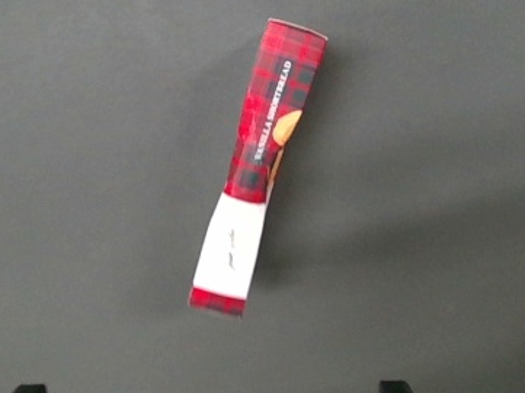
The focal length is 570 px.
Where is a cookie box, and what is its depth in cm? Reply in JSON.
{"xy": [259, 165], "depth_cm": 37.5}
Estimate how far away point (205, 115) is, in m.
0.473
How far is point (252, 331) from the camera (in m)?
0.523
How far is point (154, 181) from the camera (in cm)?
48.9
